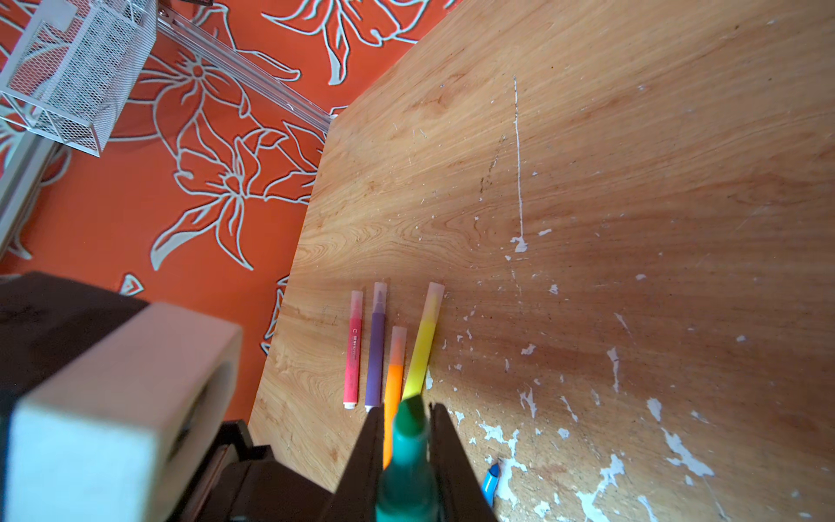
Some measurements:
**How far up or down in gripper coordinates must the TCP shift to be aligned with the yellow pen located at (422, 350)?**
11.3cm down

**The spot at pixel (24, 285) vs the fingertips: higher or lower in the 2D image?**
Higher

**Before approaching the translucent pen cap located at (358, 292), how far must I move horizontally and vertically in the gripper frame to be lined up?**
7.2cm left; 13.3cm down

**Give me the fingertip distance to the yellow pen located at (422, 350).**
Approximately 18.8cm

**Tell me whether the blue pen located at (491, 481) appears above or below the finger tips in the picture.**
Below

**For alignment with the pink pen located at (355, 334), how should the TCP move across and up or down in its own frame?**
7.2cm left; 16.5cm down

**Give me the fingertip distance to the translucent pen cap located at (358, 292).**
Approximately 31.1cm

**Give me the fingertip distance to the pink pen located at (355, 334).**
Approximately 29.3cm

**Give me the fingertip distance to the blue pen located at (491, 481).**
Approximately 14.8cm

